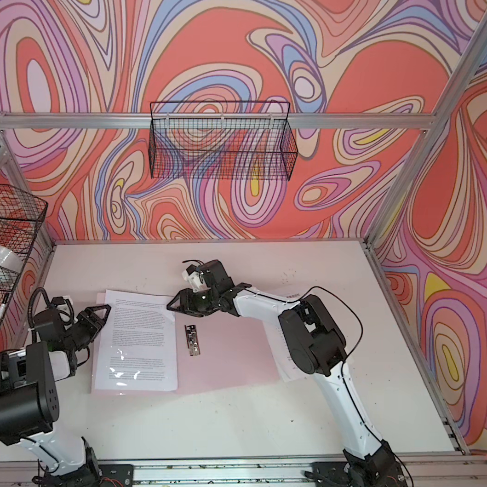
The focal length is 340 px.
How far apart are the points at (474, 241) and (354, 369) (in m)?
0.43
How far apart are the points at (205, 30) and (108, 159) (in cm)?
43.9
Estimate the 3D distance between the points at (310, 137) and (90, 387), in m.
0.92
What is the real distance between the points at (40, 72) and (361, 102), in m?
0.85
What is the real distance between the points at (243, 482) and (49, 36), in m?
1.12
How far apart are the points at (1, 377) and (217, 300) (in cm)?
51.1
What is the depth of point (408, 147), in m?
1.01
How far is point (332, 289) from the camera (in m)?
1.10
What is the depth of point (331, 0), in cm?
76.2
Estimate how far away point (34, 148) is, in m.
0.99
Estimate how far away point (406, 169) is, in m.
1.04
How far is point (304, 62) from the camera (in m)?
0.85
